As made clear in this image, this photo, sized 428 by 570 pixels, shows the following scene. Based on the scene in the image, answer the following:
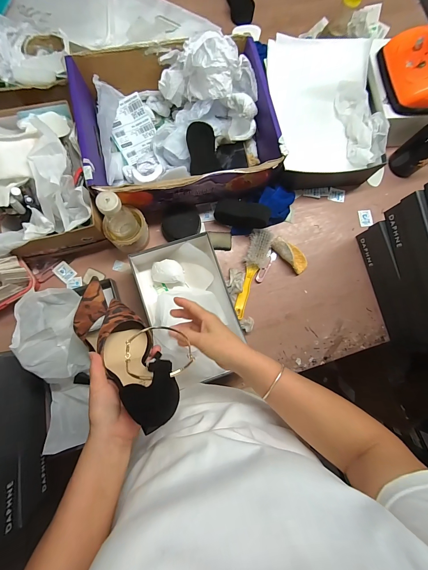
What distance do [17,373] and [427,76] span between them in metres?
1.02

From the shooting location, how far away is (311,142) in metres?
0.72

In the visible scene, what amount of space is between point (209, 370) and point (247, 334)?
0.456 ft

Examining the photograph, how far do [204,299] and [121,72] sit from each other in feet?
1.79

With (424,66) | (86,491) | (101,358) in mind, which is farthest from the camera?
(424,66)

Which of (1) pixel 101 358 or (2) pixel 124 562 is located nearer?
(2) pixel 124 562

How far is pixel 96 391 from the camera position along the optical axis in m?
0.34

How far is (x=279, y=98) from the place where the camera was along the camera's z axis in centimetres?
73.2

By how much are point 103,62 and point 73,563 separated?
0.83 m

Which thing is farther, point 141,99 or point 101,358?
point 141,99

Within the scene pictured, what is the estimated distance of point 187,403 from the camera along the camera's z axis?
1.470 ft

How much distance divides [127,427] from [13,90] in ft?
2.33

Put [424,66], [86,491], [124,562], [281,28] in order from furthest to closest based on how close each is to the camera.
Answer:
1. [281,28]
2. [424,66]
3. [86,491]
4. [124,562]

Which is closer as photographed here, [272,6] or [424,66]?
[424,66]

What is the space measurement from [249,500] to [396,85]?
83.6cm

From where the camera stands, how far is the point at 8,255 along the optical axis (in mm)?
524

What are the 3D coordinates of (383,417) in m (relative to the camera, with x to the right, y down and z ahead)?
(0.666, 0.522, 1.039)

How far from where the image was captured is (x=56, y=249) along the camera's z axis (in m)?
0.58

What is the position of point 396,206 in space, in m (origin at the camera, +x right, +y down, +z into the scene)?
(0.384, -0.165, 0.554)

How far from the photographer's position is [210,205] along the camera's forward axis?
2.178 feet

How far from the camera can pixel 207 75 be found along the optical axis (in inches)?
20.91

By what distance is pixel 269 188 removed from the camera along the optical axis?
0.64 meters

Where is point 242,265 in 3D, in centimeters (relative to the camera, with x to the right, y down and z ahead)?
(7.0, -4.9, 64.9)
